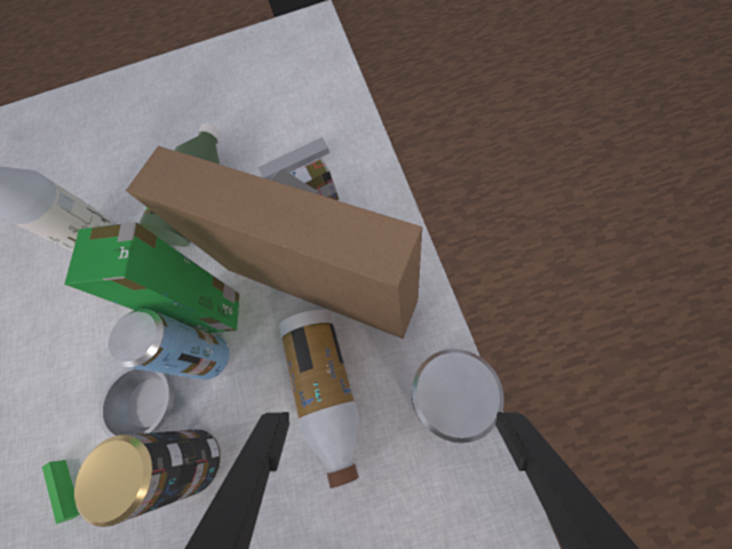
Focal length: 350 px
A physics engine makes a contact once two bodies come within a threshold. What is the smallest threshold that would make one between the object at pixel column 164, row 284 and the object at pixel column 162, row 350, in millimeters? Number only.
4
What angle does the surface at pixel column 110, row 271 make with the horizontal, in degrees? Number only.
1
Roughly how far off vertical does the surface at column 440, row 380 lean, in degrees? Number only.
90
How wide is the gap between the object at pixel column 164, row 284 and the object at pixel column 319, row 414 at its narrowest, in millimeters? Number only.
68
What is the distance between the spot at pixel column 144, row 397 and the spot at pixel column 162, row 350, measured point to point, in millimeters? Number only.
155
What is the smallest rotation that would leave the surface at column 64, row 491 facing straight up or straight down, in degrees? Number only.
90
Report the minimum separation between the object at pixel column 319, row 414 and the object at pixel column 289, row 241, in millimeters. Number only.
7
